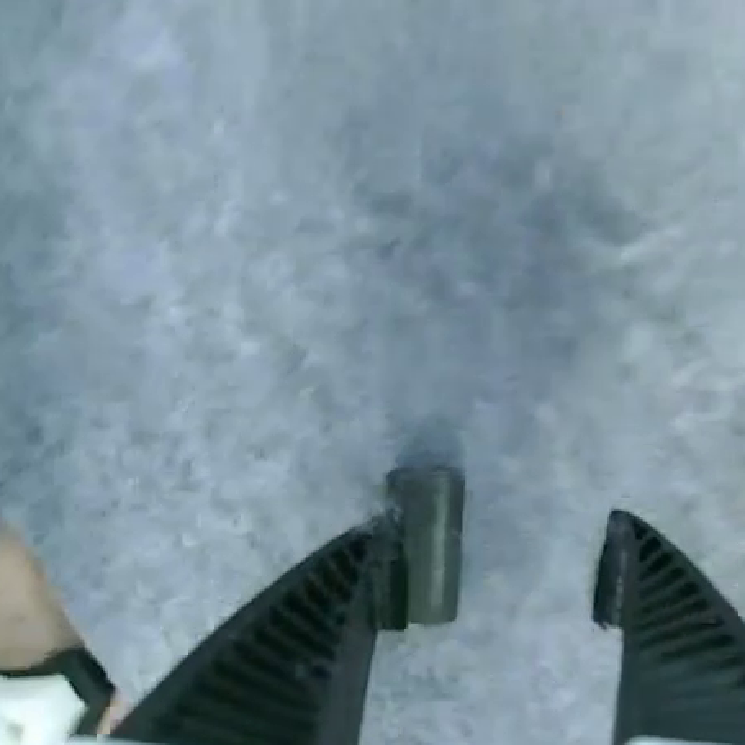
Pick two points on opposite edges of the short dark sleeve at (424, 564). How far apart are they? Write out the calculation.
Actual size ≈ 3.6 cm
Opposite edges: (424, 624), (425, 467)
Size in the image = √((425 − 424)² + (624 − 467)²) = 157 px
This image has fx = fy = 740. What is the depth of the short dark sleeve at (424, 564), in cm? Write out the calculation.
Depth = focal length × actual size ÷ size in the image = 740 × 3.6 ÷ 157 = 17.0 cm
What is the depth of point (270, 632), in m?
0.095
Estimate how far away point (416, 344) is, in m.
0.179
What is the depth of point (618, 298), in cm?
17.8
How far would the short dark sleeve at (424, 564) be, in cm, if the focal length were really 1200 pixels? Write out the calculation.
Depth = focal length × actual size ÷ size in the image = 1200 × 3.6 ÷ 157 = 27.5 cm
